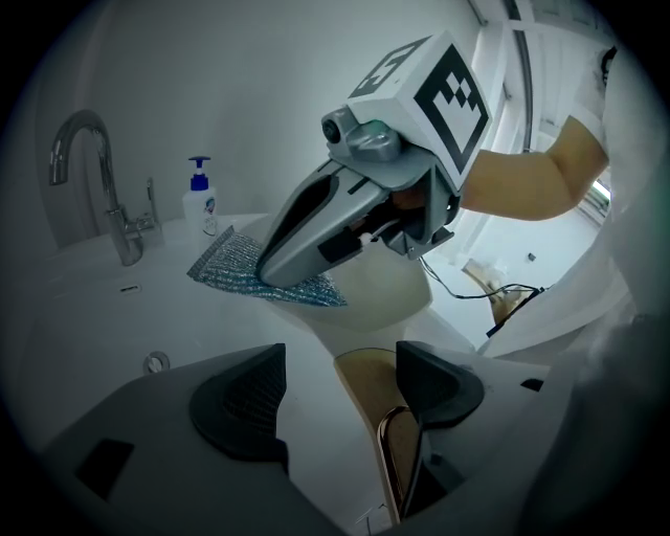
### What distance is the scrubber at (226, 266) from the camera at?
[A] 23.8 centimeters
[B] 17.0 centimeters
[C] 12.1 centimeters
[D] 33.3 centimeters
[C]

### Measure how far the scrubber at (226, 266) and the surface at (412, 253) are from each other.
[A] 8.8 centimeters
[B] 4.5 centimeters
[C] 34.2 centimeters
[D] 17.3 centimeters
[D]

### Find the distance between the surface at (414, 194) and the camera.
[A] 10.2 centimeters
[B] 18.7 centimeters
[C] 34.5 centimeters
[A]

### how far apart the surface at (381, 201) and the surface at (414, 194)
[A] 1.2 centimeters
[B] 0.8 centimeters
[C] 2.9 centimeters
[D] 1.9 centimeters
[C]

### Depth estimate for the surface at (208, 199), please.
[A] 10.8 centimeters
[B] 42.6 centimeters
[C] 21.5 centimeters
[C]

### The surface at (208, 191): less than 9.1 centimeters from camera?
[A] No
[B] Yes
[A]

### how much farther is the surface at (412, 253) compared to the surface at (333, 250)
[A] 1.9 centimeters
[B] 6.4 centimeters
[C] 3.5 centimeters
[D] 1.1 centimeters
[C]

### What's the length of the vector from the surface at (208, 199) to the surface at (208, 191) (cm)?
1.6 centimeters

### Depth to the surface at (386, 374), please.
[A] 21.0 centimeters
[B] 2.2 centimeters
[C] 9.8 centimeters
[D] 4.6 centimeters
[C]

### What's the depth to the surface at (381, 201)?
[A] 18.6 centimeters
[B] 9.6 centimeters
[B]

